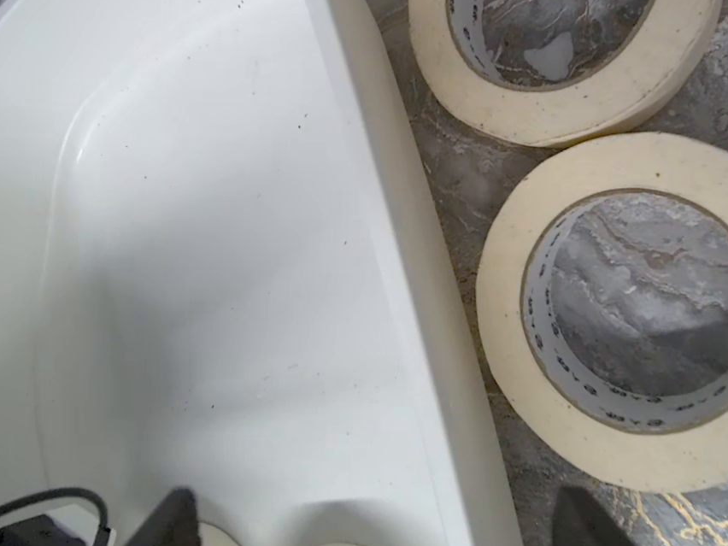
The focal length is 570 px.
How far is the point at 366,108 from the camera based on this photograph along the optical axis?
19.7 cm

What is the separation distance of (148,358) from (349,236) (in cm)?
18.3

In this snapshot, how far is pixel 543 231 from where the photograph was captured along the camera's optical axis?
216 millimetres

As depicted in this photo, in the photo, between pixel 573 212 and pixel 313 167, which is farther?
pixel 313 167

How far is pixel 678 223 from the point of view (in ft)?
0.726

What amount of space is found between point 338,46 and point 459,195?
4.12 inches

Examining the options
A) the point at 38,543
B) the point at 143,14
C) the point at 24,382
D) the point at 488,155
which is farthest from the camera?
the point at 24,382

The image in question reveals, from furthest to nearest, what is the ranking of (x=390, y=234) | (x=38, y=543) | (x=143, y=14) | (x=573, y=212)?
1. (x=143, y=14)
2. (x=38, y=543)
3. (x=573, y=212)
4. (x=390, y=234)

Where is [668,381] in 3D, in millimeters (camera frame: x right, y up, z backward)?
(122, -39, -232)

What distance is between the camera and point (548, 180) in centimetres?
21.2

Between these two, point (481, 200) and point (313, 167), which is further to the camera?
point (313, 167)

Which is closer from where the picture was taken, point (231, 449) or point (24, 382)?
point (231, 449)

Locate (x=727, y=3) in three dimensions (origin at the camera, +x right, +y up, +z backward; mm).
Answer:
(137, 95, -201)

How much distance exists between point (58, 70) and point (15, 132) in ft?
0.190

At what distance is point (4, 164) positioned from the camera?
40.7 cm

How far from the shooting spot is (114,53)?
37.5cm

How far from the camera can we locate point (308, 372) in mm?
329

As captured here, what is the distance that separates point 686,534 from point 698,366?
0.205 ft

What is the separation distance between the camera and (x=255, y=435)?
0.355 metres

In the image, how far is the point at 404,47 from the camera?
277mm

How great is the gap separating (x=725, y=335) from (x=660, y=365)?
0.027m

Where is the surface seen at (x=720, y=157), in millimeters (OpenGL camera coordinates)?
(117, 36, -181)

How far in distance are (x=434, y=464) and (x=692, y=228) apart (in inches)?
5.18
